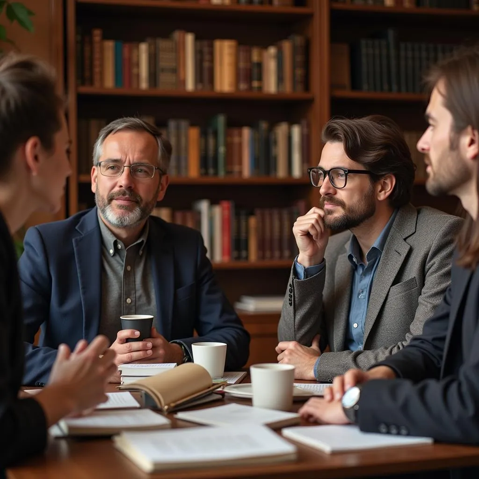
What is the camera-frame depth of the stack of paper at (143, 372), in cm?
177.8
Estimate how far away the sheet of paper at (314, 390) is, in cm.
168.9
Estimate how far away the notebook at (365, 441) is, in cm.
120.3
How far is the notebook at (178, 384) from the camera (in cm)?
146.6
